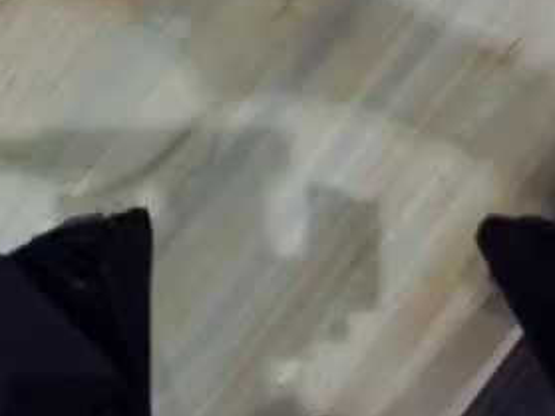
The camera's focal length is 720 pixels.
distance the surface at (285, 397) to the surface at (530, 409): 981mm.
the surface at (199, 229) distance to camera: 430mm.
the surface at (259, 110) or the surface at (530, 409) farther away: The surface at (530, 409).
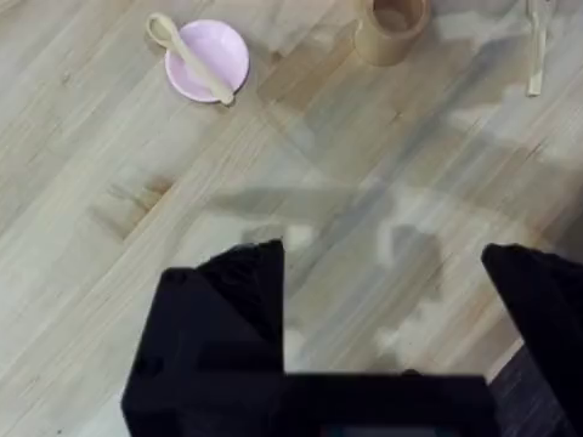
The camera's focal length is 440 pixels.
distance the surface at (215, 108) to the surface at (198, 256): 145mm.
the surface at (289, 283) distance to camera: 429mm.
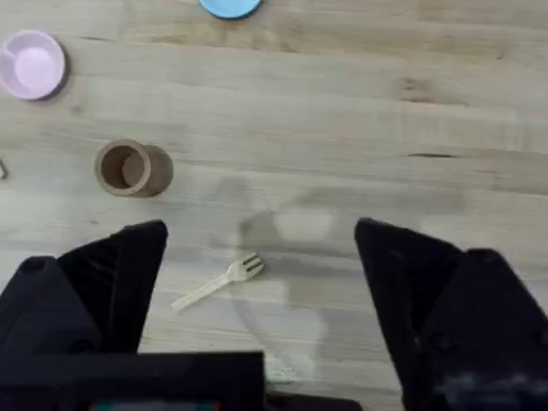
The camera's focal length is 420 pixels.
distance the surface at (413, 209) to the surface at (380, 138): 87mm.
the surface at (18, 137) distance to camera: 469mm.
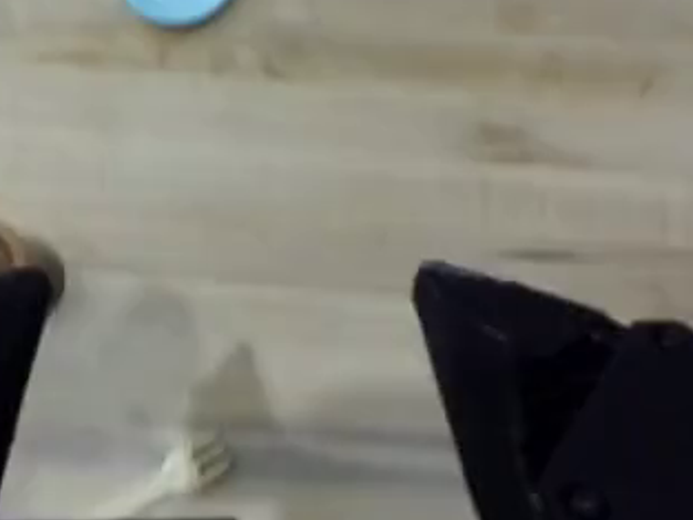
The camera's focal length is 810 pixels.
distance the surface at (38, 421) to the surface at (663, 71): 447mm.
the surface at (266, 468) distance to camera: 472mm.
